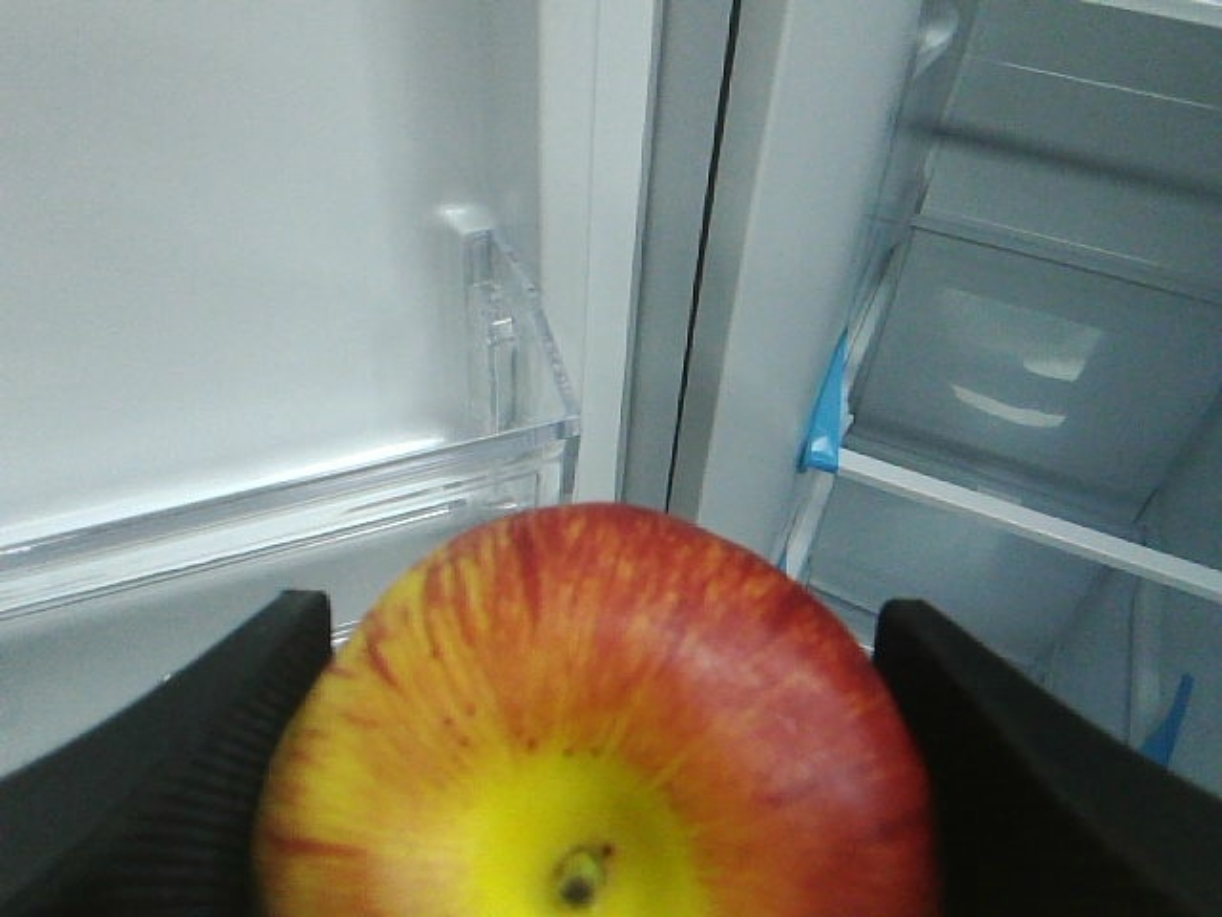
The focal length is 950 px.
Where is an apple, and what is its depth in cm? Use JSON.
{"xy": [602, 736], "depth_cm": 8.8}
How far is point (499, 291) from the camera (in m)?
0.270
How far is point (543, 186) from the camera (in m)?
0.234
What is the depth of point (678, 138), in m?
0.281
